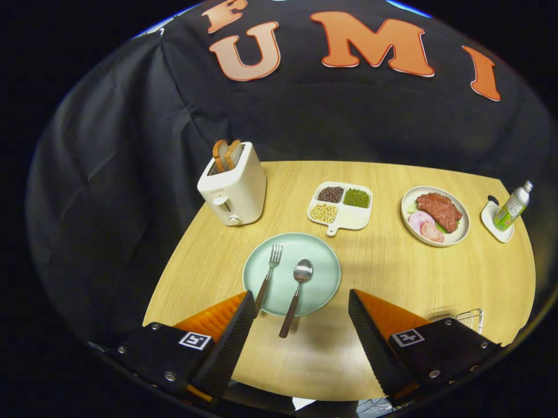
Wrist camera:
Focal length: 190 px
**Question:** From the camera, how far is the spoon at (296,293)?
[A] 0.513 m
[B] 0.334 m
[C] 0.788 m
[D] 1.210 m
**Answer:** [B]

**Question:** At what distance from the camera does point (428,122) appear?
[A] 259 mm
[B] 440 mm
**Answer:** [B]

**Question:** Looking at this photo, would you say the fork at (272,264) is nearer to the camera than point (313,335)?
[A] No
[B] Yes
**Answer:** [A]

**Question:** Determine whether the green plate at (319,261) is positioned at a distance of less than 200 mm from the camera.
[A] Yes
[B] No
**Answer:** [B]

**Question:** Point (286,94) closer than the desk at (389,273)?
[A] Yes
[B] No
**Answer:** [B]

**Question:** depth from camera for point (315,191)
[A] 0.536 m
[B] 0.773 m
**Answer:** [A]

